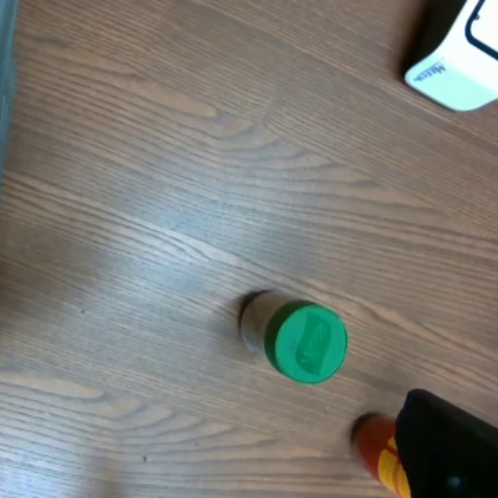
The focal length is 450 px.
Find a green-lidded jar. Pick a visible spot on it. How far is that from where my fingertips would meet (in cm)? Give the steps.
Where the fingertips would meet: pixel (177, 409), depth ≈ 9.5 cm
Green-lidded jar: pixel (295, 336), depth ≈ 36.1 cm
Forward = object depth - fingertip depth = 36.1 - 9.5 = 26.6 cm
Right of the fingertips ≈ 9.2 cm
Down from the fingertips ≈ 3.6 cm
Distance = sqrt(forward^2 + right^2 + down^2) = sqrt(26.6^2 + 9.2^2 + 3.6^2) = 28.4 cm
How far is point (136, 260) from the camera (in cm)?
41.6
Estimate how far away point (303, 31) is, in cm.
44.1
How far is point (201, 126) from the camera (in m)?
0.423
